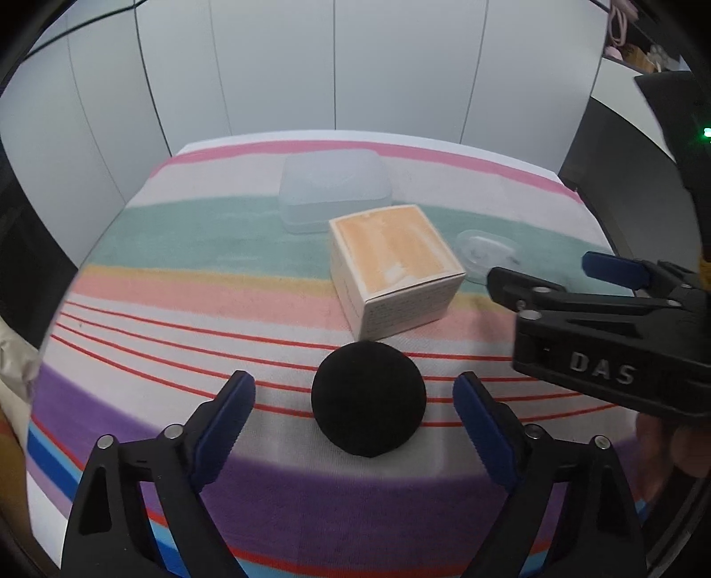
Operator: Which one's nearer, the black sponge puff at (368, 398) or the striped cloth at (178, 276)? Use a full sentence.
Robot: Measured from the camera, the closer of the black sponge puff at (368, 398) and the striped cloth at (178, 276) is the black sponge puff.
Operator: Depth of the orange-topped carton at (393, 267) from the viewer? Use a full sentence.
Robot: Along the camera's viewing axis, the orange-topped carton at (393, 267) is 11.4 centimeters out.
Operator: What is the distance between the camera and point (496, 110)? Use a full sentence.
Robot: From the look of it, point (496, 110) is 67.8 centimeters from the camera.
